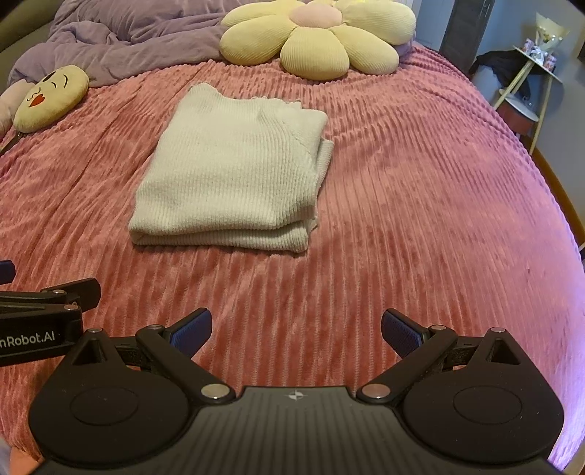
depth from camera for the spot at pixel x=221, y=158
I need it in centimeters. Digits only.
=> 26.7
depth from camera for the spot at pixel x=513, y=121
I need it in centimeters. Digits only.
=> 135.7
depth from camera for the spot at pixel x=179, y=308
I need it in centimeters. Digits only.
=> 22.6
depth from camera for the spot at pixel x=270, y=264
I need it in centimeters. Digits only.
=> 25.4
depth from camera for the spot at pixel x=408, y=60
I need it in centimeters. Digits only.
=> 63.8
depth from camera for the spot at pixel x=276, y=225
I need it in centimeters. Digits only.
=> 24.8
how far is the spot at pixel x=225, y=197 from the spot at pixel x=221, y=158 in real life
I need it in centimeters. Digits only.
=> 4.8
